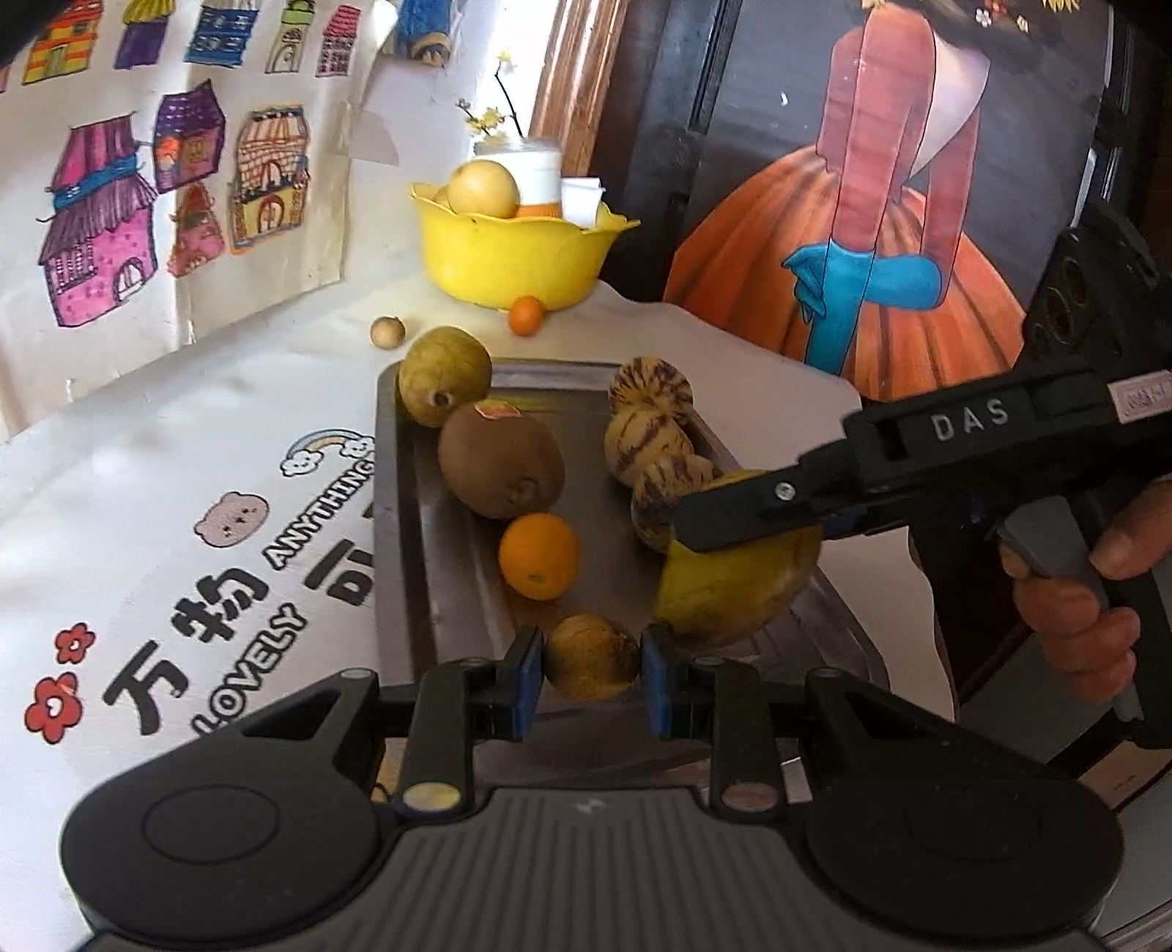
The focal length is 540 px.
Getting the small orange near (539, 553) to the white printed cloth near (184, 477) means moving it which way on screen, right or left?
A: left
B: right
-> A
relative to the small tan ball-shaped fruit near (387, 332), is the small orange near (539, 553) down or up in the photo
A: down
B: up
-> A
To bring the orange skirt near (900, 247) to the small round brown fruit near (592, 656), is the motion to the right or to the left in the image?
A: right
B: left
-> B
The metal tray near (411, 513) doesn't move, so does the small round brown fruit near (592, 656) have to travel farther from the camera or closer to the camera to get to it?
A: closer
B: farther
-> B
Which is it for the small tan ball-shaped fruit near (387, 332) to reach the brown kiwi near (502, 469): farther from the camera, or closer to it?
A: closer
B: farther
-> A
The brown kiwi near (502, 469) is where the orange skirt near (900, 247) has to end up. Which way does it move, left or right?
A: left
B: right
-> A
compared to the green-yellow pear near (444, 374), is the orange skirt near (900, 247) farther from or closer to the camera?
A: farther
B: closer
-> A
